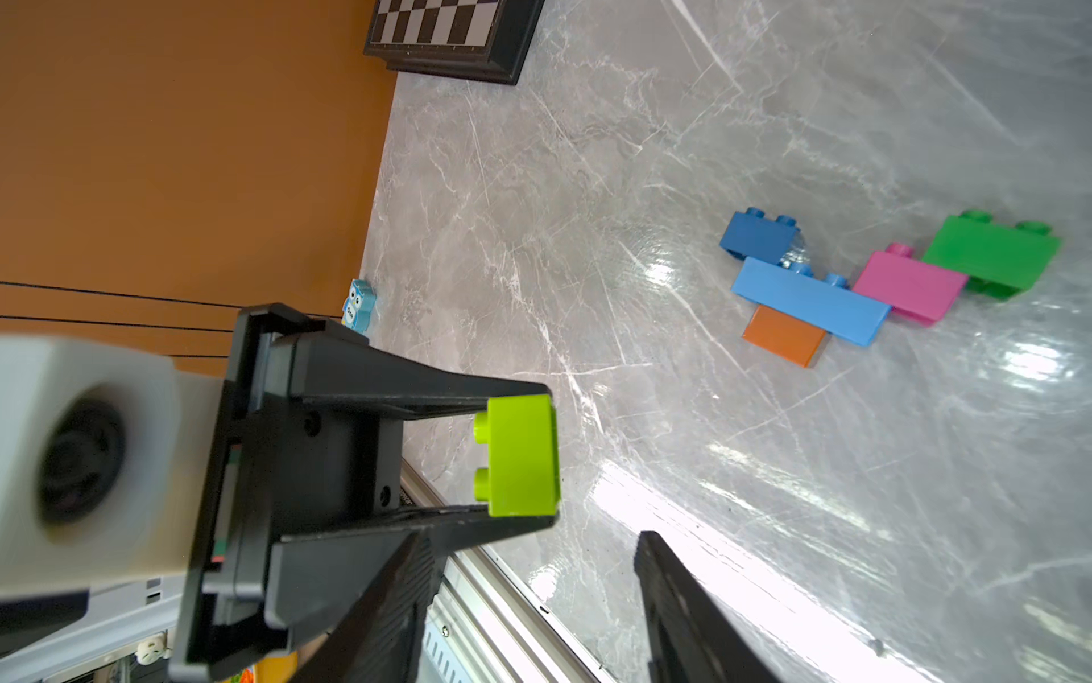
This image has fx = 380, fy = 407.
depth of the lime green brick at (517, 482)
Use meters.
0.110 m
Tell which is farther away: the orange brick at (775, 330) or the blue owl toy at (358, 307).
the blue owl toy
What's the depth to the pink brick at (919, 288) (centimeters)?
16.3 cm
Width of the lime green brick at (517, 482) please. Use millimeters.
20 mm
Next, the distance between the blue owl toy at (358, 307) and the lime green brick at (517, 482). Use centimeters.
50.3 cm
